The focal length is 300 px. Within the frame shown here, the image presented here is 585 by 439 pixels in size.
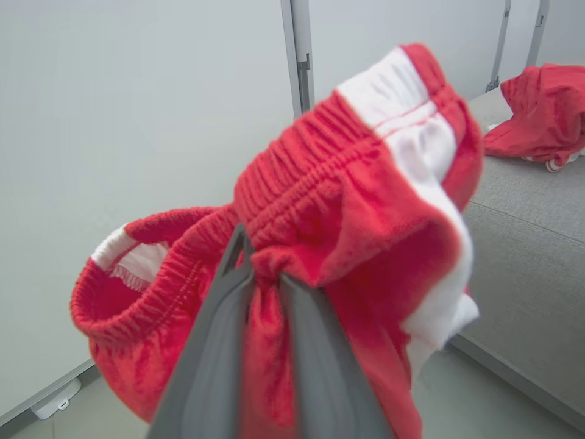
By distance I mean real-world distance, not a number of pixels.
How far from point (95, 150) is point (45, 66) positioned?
13.4 centimetres

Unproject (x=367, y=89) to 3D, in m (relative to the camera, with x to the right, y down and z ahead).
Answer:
(0.016, -0.028, 0.063)

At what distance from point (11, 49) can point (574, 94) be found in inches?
27.65

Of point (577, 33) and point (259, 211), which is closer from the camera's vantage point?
point (259, 211)

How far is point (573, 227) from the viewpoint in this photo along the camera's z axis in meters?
0.345

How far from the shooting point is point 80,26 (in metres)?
0.387

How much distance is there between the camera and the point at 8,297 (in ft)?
1.467

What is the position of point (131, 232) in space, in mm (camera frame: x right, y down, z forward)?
(-76, 6, 136)

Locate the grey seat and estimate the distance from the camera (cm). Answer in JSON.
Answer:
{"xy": [554, 243], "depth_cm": 35.0}

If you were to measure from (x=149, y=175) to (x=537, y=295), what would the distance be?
1.993 feet

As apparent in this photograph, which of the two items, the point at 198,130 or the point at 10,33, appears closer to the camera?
the point at 10,33

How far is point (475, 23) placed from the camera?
1.084 meters

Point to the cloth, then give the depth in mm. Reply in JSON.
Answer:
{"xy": [347, 207], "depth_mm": 63}

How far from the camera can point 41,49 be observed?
36.7 cm

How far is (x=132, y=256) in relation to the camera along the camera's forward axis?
14.1 cm

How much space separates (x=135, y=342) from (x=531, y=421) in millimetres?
629

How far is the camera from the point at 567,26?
1091mm

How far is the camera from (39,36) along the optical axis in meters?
0.361

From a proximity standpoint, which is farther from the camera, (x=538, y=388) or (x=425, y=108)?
(x=538, y=388)
